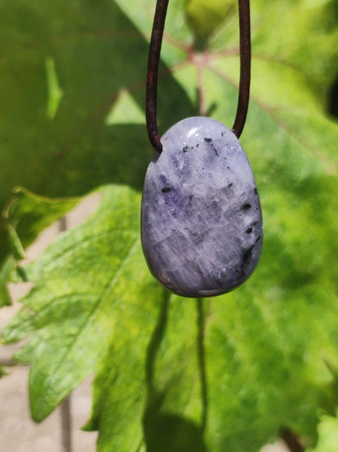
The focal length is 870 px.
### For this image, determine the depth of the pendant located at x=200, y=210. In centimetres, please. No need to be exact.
About 14 centimetres.

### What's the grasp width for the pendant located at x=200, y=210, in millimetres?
About 19 millimetres.

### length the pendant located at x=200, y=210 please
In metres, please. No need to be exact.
About 0.03 metres.

